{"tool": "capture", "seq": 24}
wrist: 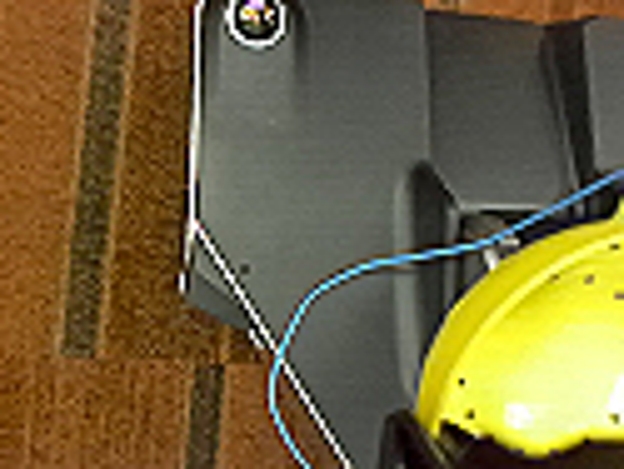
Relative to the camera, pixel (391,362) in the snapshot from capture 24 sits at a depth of 39.5cm.
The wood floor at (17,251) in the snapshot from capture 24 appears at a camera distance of 66.5cm.
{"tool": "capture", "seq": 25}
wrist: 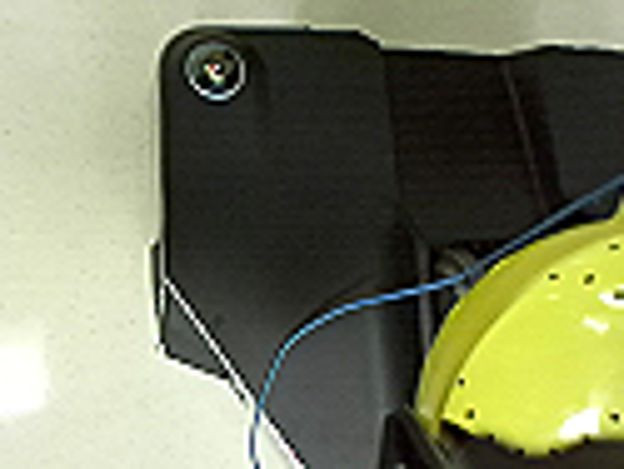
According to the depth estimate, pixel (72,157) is 69.9cm from the camera.
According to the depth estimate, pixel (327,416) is 40.2cm from the camera.
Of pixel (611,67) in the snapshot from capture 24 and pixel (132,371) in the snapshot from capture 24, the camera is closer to pixel (611,67) in the snapshot from capture 24.
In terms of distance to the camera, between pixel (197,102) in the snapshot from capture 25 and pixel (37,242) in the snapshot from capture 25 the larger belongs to pixel (37,242) in the snapshot from capture 25.
